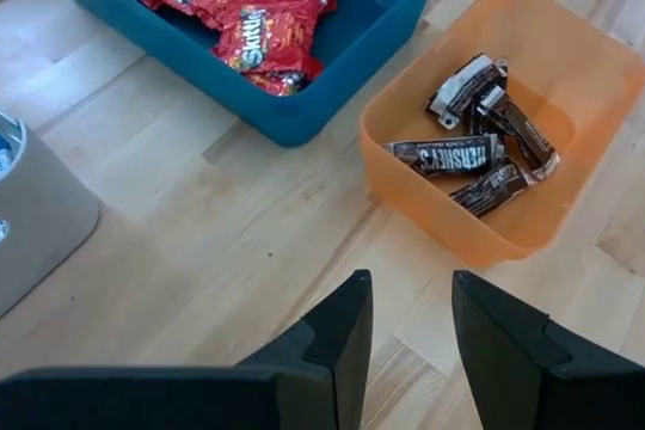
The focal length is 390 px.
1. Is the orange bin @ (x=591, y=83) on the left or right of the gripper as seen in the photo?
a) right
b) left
a) right
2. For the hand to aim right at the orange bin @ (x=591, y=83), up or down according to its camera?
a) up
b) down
a) up
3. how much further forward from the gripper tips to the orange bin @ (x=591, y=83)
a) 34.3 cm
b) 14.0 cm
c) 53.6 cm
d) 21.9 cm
d) 21.9 cm
